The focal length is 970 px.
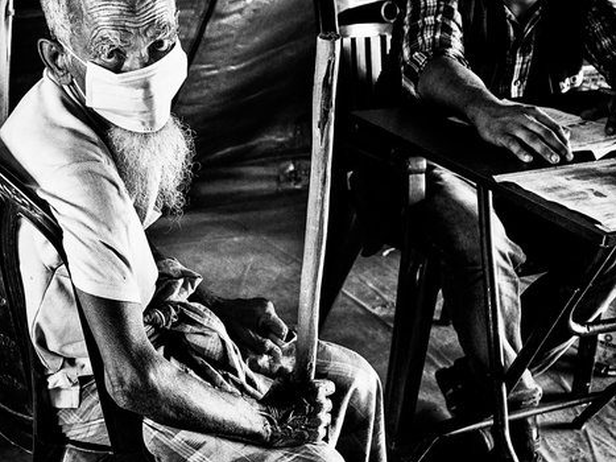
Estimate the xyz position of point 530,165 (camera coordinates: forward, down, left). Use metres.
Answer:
(2.22, -0.15, -0.51)

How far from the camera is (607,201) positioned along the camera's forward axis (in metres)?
1.98

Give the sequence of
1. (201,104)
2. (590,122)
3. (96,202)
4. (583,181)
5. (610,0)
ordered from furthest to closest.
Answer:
1. (201,104)
2. (610,0)
3. (590,122)
4. (583,181)
5. (96,202)

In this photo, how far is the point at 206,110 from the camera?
3.88 meters

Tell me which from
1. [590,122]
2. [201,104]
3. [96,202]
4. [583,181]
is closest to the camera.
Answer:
[96,202]

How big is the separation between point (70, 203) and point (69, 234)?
0.05m

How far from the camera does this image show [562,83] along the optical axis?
3.14 metres

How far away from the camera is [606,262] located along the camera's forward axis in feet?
7.61

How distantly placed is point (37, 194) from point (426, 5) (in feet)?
5.50

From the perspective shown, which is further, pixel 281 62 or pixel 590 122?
pixel 281 62

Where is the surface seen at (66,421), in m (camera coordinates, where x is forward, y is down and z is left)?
(1.79, 0.35, 0.44)

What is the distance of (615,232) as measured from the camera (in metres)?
1.82

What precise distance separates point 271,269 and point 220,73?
78 cm

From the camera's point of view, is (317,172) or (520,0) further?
(520,0)

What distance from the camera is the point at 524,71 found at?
9.96ft

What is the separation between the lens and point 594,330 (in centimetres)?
246

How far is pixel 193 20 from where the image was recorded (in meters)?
3.59

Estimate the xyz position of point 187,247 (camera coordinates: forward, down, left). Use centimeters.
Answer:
(390, 7, 47)

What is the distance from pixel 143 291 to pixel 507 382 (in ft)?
3.25

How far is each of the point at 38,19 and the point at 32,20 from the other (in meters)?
0.02

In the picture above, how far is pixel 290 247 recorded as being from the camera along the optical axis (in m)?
3.96

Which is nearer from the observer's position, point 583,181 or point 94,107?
point 94,107

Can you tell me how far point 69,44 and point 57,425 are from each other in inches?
26.7
